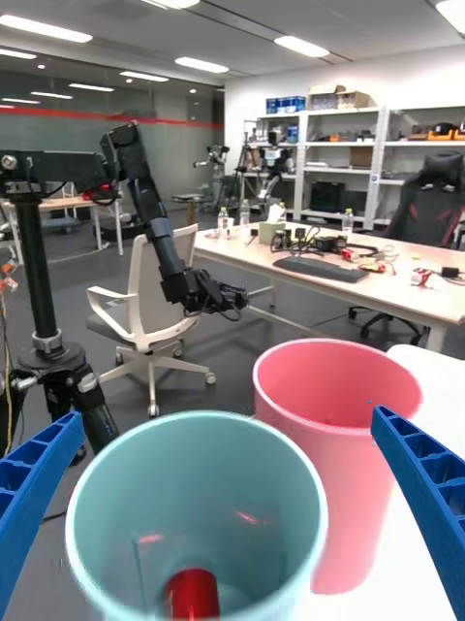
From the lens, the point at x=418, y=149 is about 620.8 cm away.
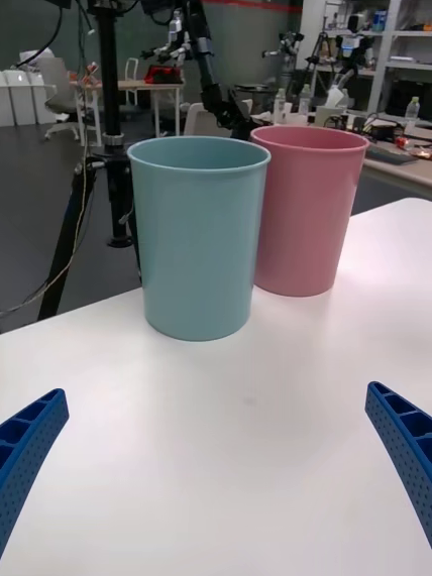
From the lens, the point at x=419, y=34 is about 610.9 cm away.
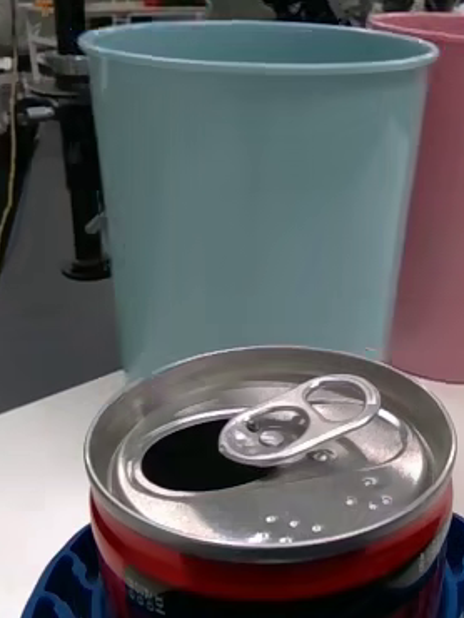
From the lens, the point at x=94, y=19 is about 460.4 cm away.
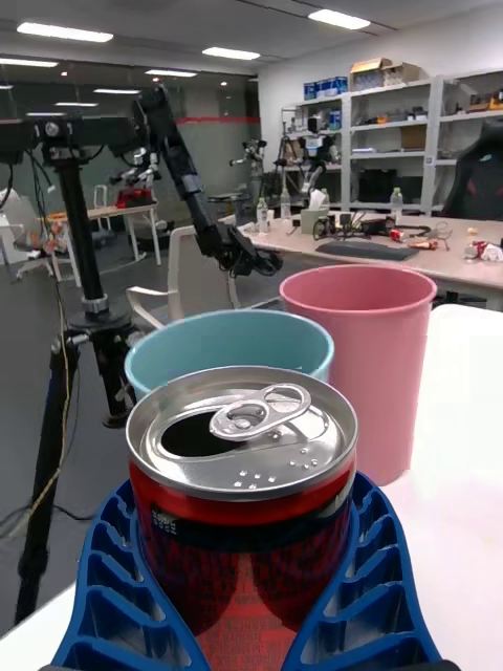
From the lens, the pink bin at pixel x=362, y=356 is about 39.3 cm away.
